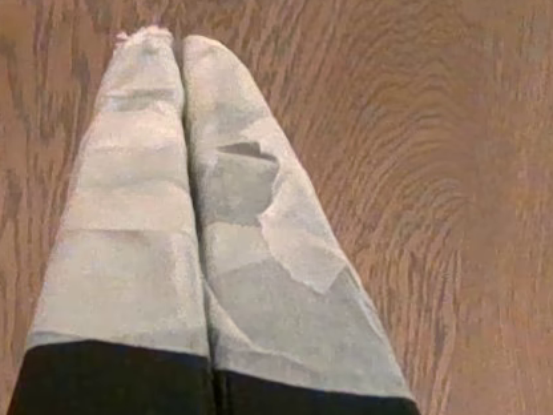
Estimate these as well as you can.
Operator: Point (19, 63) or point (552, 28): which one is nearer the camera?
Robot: point (19, 63)
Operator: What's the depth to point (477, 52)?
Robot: 62.1 centimetres
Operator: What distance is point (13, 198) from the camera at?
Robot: 55.0 centimetres
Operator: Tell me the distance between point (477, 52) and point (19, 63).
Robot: 31.4 centimetres
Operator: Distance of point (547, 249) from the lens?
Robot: 64.6 centimetres
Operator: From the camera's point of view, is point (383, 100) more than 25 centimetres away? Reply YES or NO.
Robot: YES
